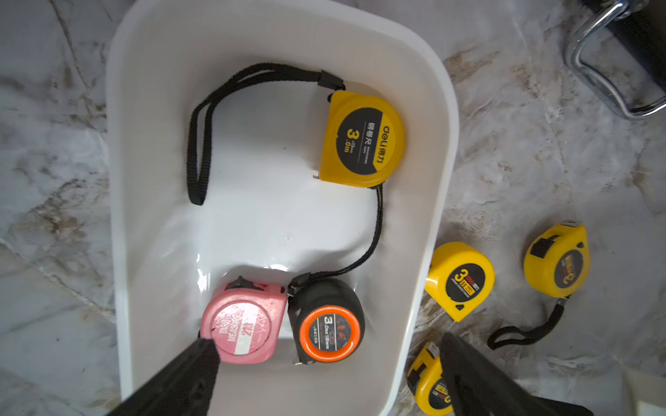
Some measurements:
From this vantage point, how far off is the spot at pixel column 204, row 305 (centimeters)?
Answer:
I'd estimate 18.8 cm.
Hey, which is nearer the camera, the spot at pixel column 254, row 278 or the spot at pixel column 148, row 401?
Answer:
Going with the spot at pixel column 148, row 401.
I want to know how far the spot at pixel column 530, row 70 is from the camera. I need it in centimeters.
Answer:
About 19.0 cm.
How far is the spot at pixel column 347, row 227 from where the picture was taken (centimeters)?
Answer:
The depth is 19.4 cm.
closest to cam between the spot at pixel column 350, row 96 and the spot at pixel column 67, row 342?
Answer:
The nearer one is the spot at pixel column 350, row 96.
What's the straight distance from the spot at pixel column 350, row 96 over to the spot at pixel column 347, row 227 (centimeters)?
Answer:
They're about 9.2 cm apart.
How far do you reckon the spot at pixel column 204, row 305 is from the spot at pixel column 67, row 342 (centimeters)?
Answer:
About 10.4 cm apart.
